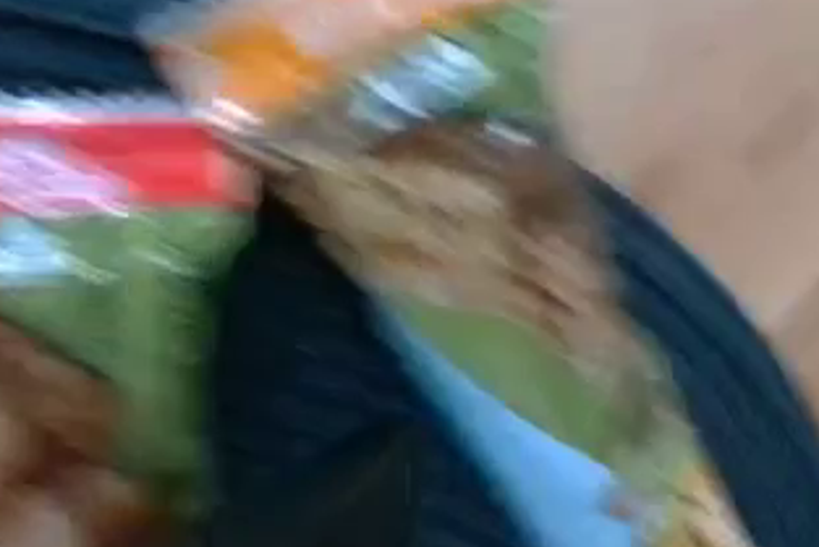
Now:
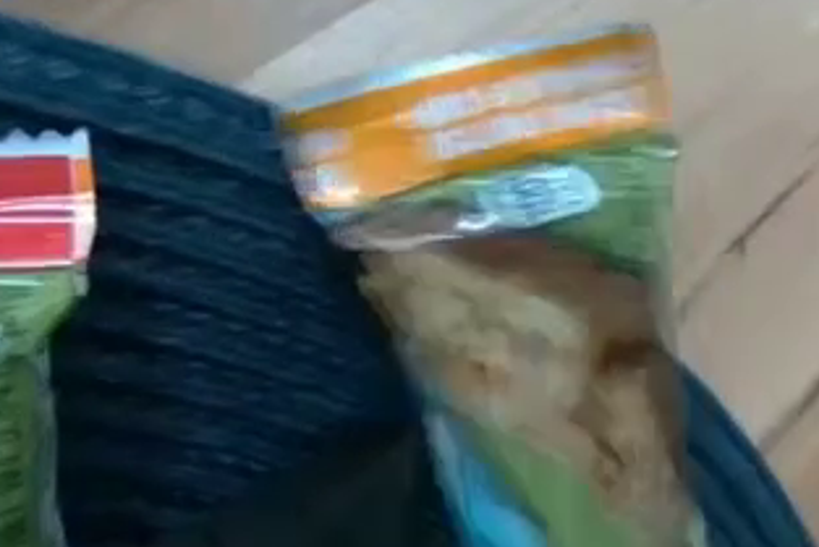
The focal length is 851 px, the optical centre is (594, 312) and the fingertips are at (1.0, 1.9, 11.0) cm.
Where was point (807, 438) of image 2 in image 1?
[817, 337]
